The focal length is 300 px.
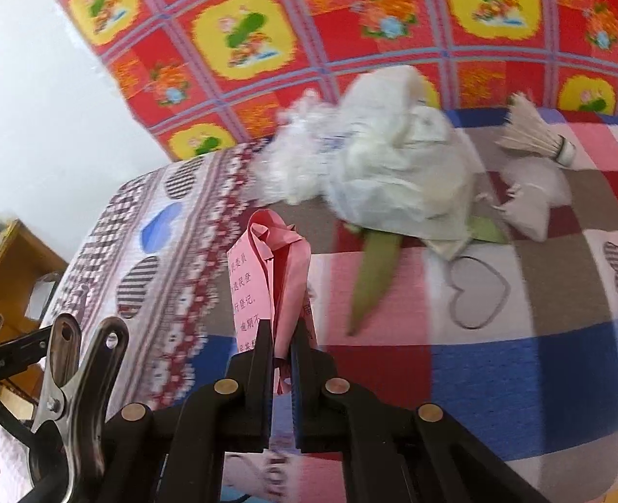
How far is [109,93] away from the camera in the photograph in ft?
1.145

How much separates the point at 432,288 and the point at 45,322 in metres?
0.568

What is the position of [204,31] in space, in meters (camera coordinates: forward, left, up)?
(0.269, 0.117, 0.261)

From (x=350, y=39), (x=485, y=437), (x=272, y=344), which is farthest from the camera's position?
(x=350, y=39)

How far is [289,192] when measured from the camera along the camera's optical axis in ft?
0.832

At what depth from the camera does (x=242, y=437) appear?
0.064m

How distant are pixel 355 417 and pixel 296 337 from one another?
0.045 m

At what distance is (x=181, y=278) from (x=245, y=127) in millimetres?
235

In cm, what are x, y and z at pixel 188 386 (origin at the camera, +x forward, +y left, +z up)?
(21.4, 9.7, -11.1)

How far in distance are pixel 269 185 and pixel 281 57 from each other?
159 millimetres

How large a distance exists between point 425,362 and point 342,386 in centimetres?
12.1

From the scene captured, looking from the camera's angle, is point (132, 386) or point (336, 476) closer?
point (336, 476)

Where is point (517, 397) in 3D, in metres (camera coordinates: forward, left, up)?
(0.136, -0.130, -0.088)

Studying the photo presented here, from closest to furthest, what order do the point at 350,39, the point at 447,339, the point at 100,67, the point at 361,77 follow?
the point at 447,339
the point at 361,77
the point at 350,39
the point at 100,67

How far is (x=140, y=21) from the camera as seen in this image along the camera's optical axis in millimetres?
245

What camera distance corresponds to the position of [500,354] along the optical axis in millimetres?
156

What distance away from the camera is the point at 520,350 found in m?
0.152

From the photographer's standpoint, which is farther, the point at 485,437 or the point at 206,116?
the point at 206,116

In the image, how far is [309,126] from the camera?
0.306 metres

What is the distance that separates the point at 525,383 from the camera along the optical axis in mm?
138

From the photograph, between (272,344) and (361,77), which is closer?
(272,344)

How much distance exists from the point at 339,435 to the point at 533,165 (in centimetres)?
26.0

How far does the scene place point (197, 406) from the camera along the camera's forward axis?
0.216 feet
